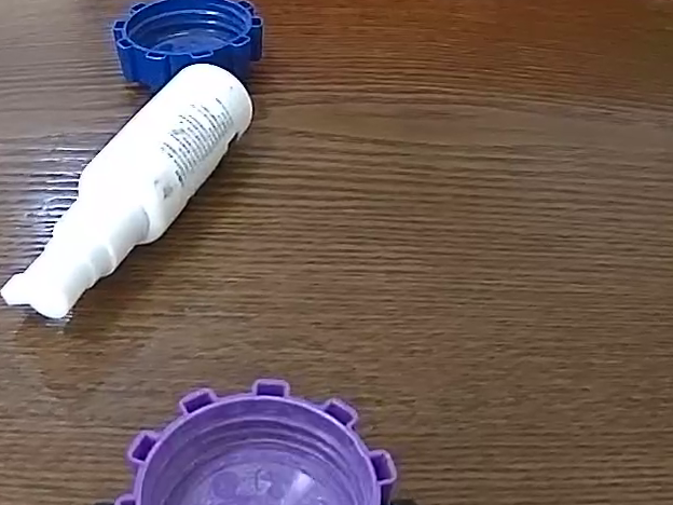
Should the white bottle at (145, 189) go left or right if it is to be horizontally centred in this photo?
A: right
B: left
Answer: A
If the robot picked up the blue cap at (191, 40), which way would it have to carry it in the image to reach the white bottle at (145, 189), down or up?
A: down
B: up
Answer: A
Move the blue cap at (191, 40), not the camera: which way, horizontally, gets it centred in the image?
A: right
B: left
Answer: A
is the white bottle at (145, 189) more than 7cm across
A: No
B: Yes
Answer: A
